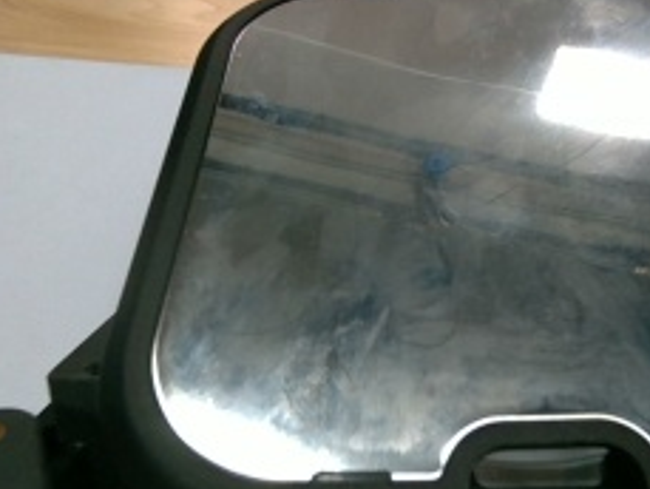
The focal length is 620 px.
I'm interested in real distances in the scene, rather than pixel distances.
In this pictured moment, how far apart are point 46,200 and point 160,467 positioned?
0.656ft

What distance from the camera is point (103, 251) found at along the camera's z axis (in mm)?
219

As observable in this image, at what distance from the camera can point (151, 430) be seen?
0.067 m

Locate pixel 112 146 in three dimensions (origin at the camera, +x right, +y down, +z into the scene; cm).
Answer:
(-8.1, -3.8, 25.6)

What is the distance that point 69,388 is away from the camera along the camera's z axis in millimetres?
79

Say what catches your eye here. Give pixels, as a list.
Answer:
- glassy lid (543, 265)

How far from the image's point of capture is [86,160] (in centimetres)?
25.3

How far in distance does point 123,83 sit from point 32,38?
0.112m

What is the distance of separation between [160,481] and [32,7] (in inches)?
15.32

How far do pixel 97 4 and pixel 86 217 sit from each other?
0.194m

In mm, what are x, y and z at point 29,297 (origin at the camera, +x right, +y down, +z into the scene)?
(-92, 17, 213)

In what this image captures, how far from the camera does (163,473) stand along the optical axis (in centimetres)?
6.4

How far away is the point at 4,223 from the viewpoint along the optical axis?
23.9cm

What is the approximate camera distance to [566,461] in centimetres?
6.0

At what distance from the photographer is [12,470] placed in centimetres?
7.0
